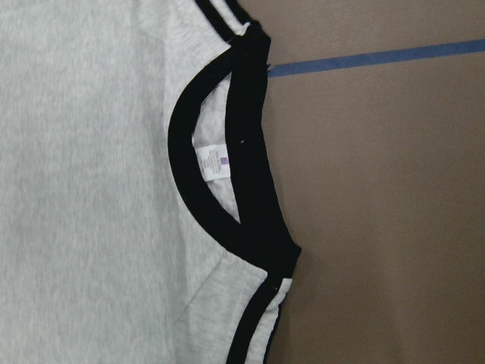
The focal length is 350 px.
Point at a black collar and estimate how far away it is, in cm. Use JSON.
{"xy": [179, 140], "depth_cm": 26.0}
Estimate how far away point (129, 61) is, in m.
0.282
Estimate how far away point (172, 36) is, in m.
0.284
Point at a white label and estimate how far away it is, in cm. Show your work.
Position in the image: (212, 165)
Endpoints: (210, 146), (216, 179)
Size in pixels = √((216 − 210)² + (179 − 146)²) = 34 px
Actual size ≈ 2.6 cm
Depth = focal length × actual size ÷ size in pixels = 350 × 2.6 ÷ 34 = 26.8 cm
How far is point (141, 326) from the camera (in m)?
0.231
